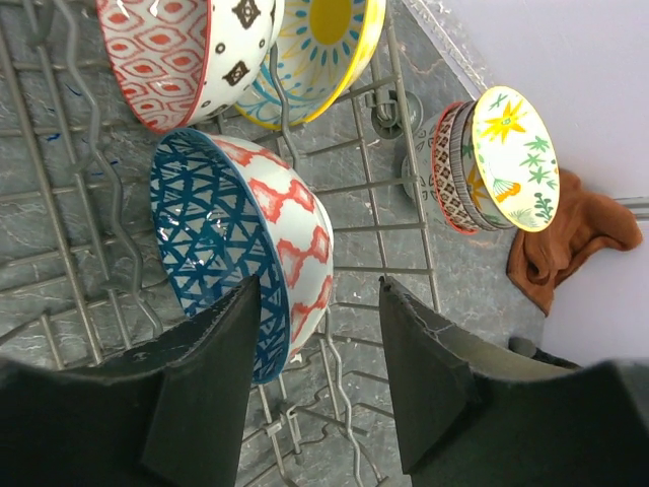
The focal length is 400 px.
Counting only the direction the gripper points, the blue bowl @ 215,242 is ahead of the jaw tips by 6.2 cm.
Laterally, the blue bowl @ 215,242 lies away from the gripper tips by 6.0 cm left.
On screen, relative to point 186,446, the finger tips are higher.
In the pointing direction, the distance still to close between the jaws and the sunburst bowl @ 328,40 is 16.0 cm.
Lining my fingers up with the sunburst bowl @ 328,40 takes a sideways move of 0.5 cm right.
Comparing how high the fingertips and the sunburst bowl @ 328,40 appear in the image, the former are lower.
